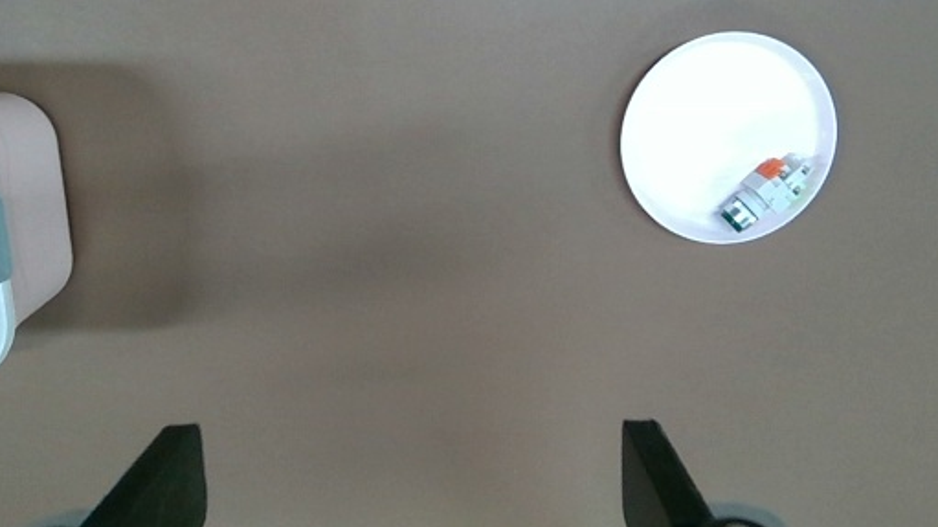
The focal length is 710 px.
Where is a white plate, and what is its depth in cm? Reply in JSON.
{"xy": [725, 101], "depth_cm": 61.8}
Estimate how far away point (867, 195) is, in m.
0.63
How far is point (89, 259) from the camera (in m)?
0.67
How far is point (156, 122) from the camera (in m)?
0.64
